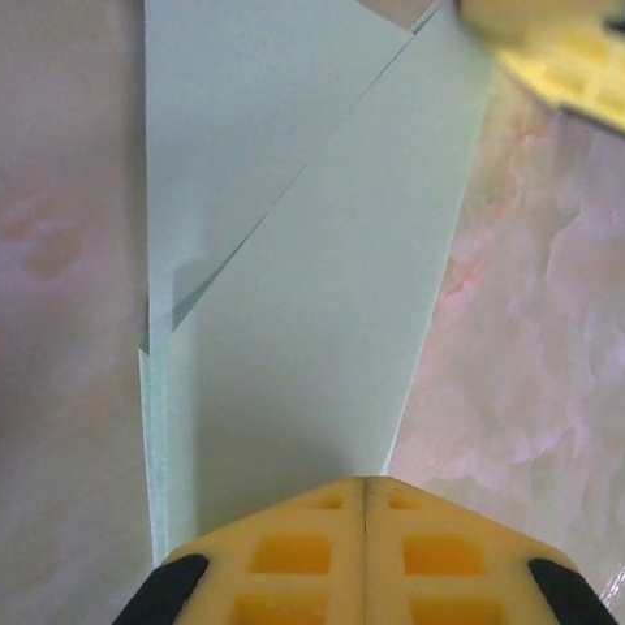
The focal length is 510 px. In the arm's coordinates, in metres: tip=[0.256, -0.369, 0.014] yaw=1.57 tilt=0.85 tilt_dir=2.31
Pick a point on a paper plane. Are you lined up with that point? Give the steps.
Paper plane: at (307, 339)
Spot straight below the gripper: (356, 469)
Offset right in the image ≈ -0.012 m
Offset up in the image ≈ 0.025 m
Image right, in the arm's axes = (cos(yaw), sin(yaw)) = (cos(1.57), sin(1.57)) = (0.001, 1.000)
Image up, in the arm's axes = (-sin(yaw), cos(yaw)) = (-1.000, 0.001)
Move = offset right × image right + offset up × image up = -0.012 × (0.001, 1.000) + 0.025 × (-1.000, 0.001) = (-0.025, -0.012) m
Target = tip + move = (0.256, -0.369) + (-0.025, -0.012) = (0.231, -0.381) m
Distance to move = √((-0.025)² + (-0.012)²) = 0.028 m
Lined up (within 0.02 m)? 0.028 ≥ 0.02, so no
